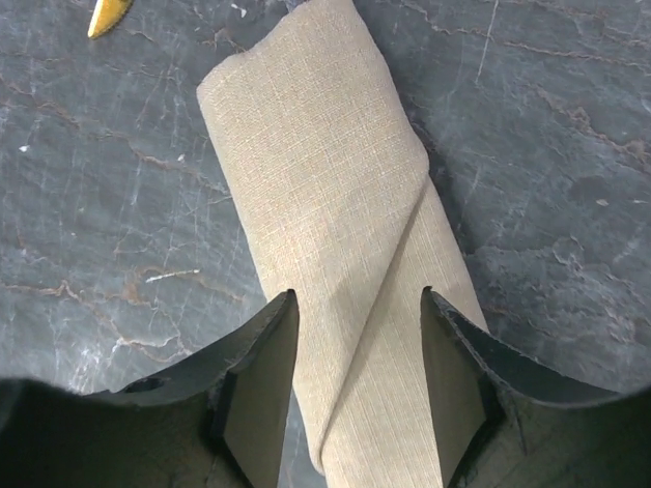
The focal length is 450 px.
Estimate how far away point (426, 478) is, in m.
0.180
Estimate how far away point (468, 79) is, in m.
0.181
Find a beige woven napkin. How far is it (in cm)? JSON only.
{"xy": [318, 147], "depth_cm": 16.8}
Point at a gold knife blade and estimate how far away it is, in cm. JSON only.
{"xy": [108, 21], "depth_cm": 22.5}
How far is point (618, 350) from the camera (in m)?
0.172
